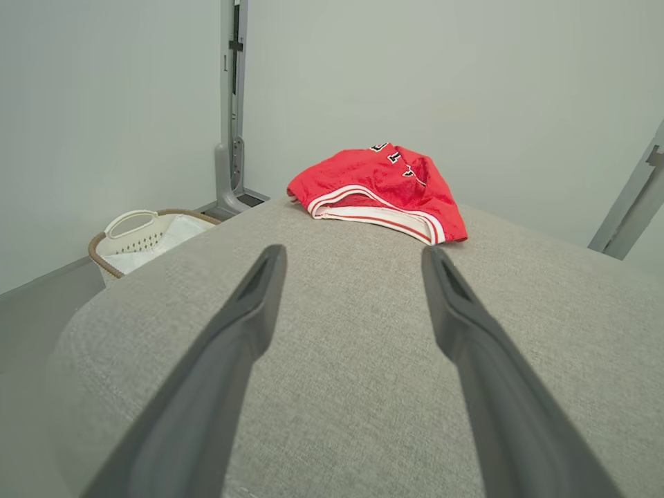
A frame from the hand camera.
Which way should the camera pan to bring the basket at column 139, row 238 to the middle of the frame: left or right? left
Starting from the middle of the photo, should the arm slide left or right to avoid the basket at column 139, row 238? right
